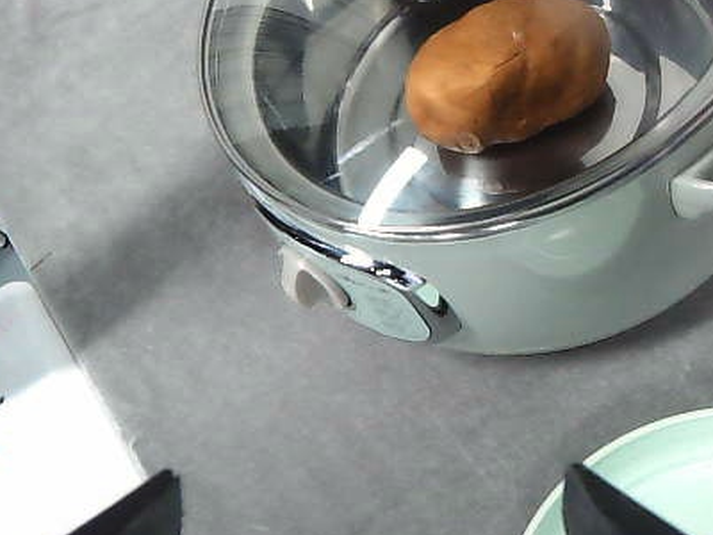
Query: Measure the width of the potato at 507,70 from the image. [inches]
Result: I'd put it at 2.5in.
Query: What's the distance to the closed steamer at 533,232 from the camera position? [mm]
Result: Maybe 279mm.
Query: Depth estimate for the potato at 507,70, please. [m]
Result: I'd say 0.343m.
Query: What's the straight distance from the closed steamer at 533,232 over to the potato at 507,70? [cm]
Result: approx 9.8cm
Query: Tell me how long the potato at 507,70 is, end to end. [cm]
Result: 9.4cm end to end.
